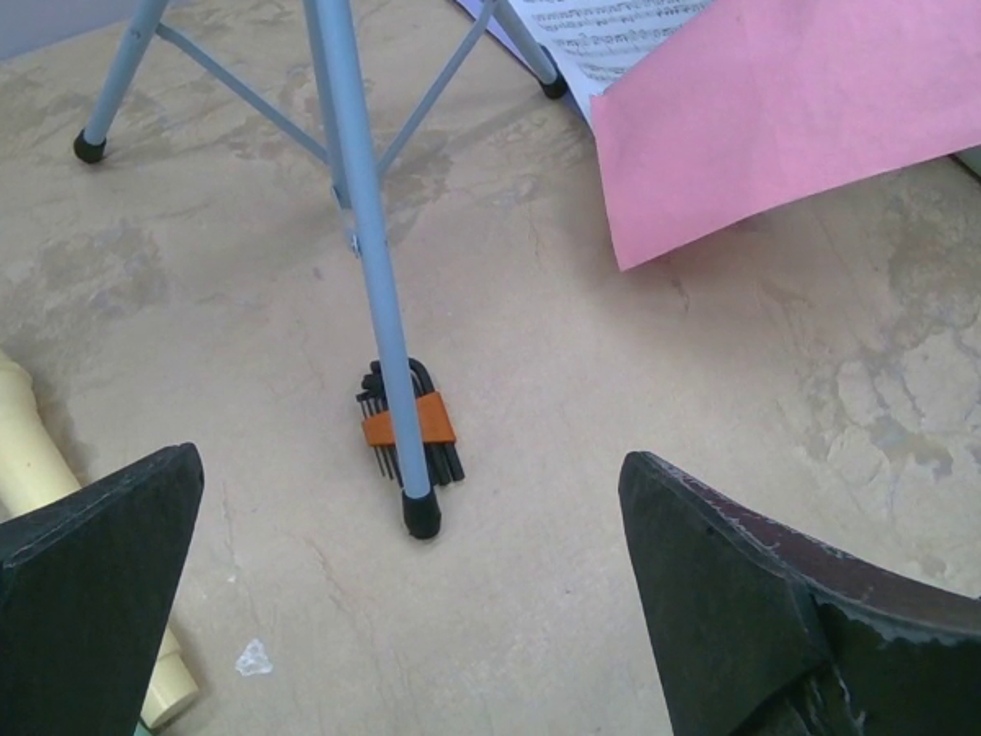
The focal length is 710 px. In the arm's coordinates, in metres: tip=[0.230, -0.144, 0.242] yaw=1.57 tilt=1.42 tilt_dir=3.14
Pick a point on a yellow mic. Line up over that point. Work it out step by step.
Yellow mic: pixel (22, 444)
Where the gripper would land: (427, 658)
Gap right in the image ≈ -0.210 m
Gap up in the image ≈ 0.096 m
Image right, in the arm's axes = (cos(yaw), sin(yaw)) = (cos(1.57), sin(1.57)) = (0.001, 1.000)
Image up, in the arm's axes = (-sin(yaw), cos(yaw)) = (-1.000, 0.001)
Move = gap right × image right + gap up × image up = -0.210 × (0.001, 1.000) + 0.096 × (-1.000, 0.001) = (-0.096, -0.210) m
Target = tip + move = (0.230, -0.144) + (-0.096, -0.210) = (0.134, -0.354) m
Length of the move = √((-0.096)² + (-0.210)²) = 0.231 m
Lined up before moving (within 0.02 m)? 0.231 ≥ 0.02, so no
